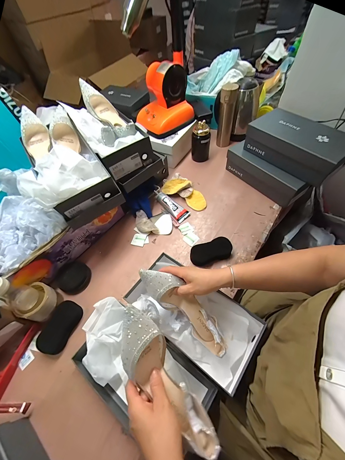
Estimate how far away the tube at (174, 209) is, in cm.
71.8
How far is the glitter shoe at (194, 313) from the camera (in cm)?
43.0
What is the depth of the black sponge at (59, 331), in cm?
51.5
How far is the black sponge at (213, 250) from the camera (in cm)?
60.4
